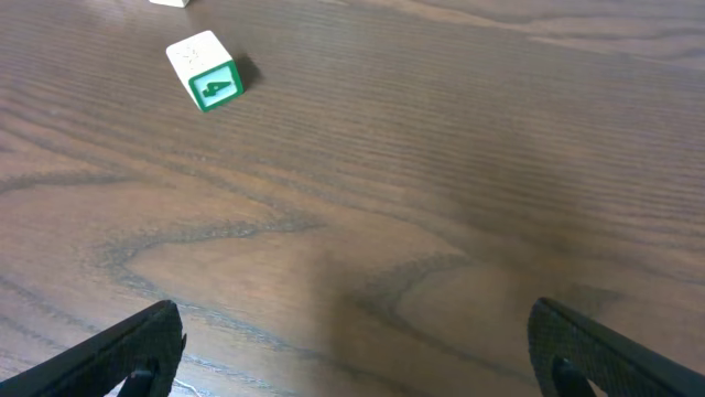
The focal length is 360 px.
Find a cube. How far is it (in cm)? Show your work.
Position in the image: (199, 56)
Endpoints: (182, 82), (231, 56)
Size in pixels = √((231 - 182)² + (82 - 56)²) = 55 px
Physical size ≈ 3.1 cm
Distance = focal length · physical size / size in pixels = 360 · 3.1 / 55 = 20.3 cm
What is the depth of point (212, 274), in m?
0.182
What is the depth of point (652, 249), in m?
0.194
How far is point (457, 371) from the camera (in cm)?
16.6
